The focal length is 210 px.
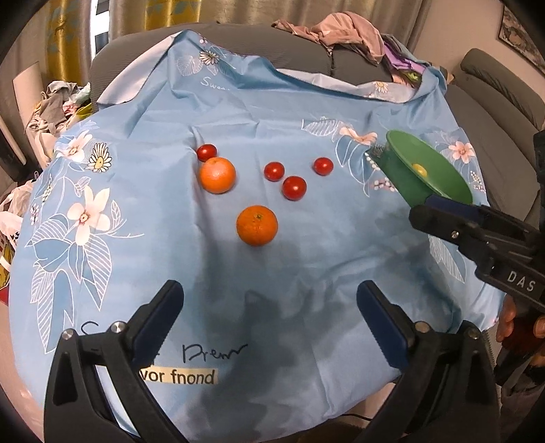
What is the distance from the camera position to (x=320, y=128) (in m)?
0.366

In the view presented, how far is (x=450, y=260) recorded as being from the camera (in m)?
0.248

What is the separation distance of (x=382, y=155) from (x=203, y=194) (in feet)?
0.938

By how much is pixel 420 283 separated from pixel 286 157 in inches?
10.59

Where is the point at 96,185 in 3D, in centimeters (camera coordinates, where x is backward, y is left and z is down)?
(-21.6, 24.6, -5.1)

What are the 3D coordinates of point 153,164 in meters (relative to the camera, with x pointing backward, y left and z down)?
(-0.250, 0.163, -0.079)

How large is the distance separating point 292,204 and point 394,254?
0.144 metres

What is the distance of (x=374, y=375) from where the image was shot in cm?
14.7

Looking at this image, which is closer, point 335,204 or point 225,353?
point 225,353

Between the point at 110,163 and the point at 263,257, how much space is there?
0.914 ft

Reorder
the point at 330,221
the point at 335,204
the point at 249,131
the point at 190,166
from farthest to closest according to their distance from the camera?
1. the point at 249,131
2. the point at 335,204
3. the point at 330,221
4. the point at 190,166

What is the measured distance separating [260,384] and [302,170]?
0.281m

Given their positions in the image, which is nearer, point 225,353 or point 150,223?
point 225,353

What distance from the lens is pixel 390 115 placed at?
1.764 ft

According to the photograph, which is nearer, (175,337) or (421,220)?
(421,220)

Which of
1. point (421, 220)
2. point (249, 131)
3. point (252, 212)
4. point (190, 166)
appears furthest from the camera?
point (249, 131)

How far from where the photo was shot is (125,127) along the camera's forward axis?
0.296m

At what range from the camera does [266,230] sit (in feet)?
0.671

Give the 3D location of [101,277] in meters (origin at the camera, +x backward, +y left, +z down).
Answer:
(-0.159, 0.176, 0.058)

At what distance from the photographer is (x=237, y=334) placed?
0.456 feet

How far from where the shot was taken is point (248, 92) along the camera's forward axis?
0.486 meters

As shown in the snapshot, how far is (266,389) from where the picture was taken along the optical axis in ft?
0.420

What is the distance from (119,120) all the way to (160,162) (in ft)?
0.670
